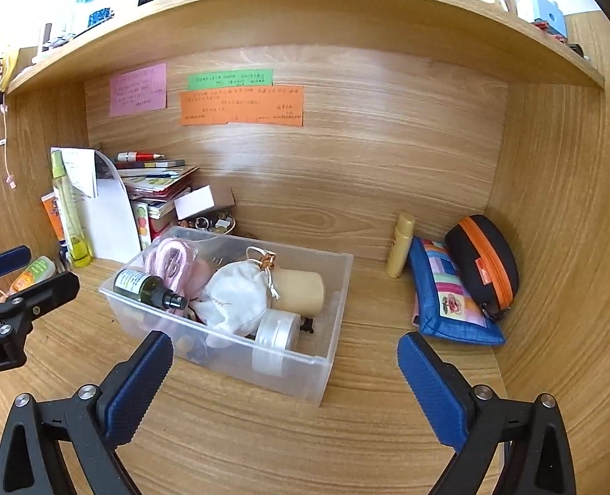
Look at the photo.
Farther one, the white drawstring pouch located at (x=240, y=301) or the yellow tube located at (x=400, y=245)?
The yellow tube.
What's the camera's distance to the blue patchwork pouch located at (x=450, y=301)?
28.2 cm.
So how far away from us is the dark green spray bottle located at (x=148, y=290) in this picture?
23.8 cm.
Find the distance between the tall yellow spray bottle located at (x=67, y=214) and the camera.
32.2 cm.
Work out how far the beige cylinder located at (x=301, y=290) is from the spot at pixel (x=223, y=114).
30.2 cm.
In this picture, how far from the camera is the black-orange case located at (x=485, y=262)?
27.3 cm.
